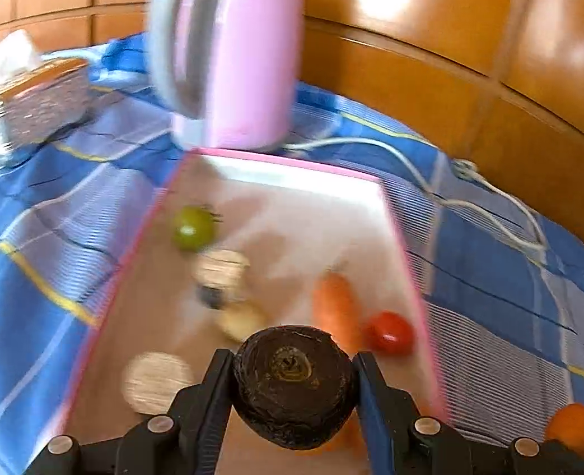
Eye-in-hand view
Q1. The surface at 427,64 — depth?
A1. Somewhere near 0.429 metres.

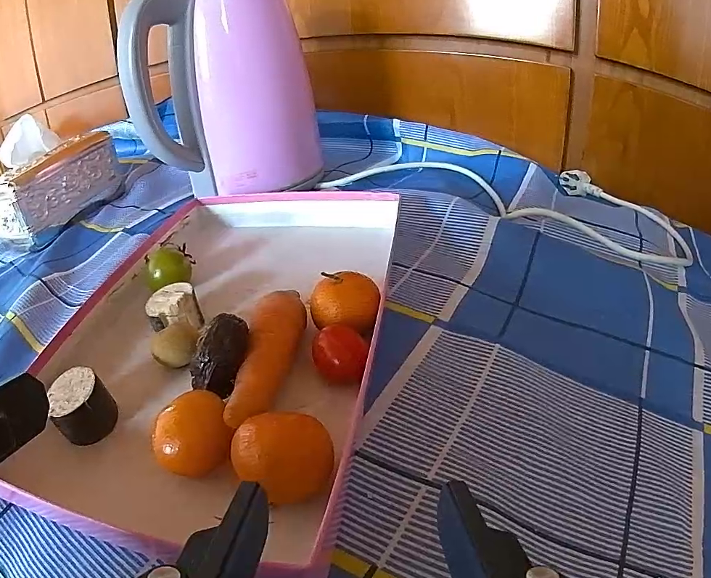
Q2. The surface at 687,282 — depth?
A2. Somewhere near 0.301 metres.

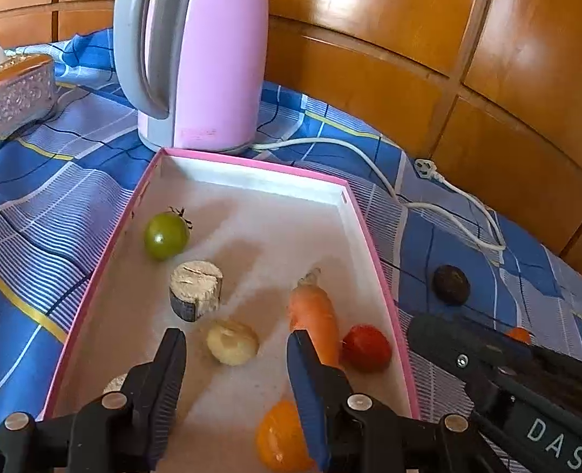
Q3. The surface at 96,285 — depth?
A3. Somewhere near 0.165 metres.

